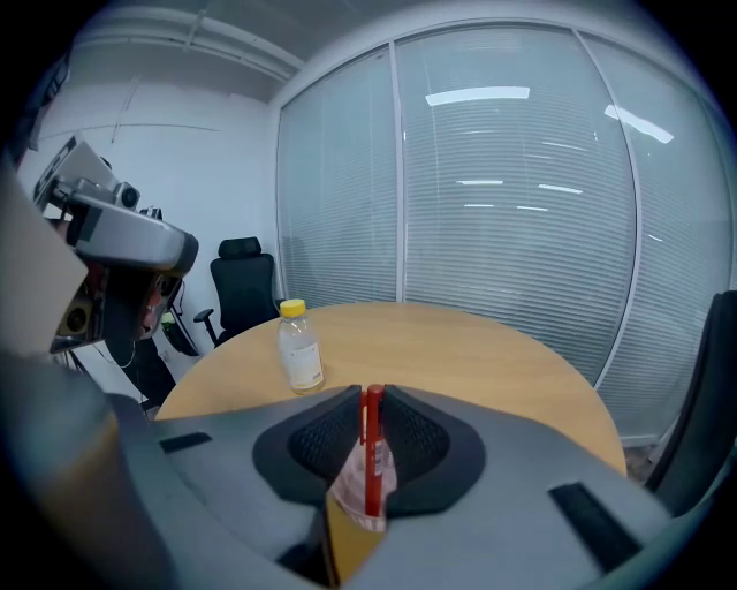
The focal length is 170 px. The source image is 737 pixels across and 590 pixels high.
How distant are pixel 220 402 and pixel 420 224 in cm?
93.4

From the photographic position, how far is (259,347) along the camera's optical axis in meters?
0.453

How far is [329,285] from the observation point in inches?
45.56

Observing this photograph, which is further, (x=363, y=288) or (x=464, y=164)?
(x=363, y=288)

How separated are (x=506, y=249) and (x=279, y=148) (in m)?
1.780

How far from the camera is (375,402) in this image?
0.100 meters

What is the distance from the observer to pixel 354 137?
797mm

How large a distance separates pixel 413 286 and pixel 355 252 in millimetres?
390

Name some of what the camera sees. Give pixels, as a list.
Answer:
- small clear pen holder [359, 494]
- red pen [372, 452]

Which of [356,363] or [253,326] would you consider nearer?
[356,363]

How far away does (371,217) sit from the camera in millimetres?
885

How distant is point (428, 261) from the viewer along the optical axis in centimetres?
80.1

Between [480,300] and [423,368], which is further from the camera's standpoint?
[480,300]

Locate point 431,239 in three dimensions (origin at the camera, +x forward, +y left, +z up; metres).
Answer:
(0.768, -0.287, 0.273)

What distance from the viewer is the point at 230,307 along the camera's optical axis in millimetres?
1164

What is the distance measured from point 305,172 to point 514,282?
140.8 centimetres

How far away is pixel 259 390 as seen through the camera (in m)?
0.297

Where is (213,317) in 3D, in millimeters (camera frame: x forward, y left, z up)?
(1158, 1305, -169)
